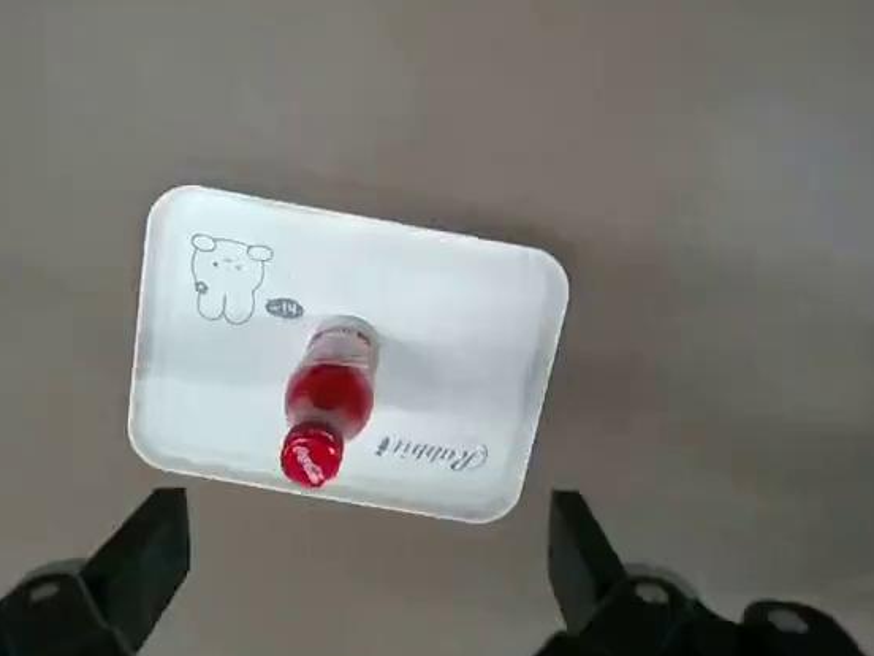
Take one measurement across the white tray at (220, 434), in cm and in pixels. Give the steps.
True span ≈ 31.4 cm
Edges: (138, 321), (545, 393)
Span in the image = sqrt((545 - 138)^2 + (393 - 321)^2) = 413 px
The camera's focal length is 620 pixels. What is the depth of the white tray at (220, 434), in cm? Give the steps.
Distance from the camera = focal length * true span / span in the image = 620 * 31.4 / 413 = 47.1 cm
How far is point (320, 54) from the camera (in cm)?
42.5
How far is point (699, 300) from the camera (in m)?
0.462
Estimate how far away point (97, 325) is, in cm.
46.3
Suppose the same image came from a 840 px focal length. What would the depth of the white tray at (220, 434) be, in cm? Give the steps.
Distance from the camera = focal length * true span / span in the image = 840 * 31.4 / 413 = 63.9 cm
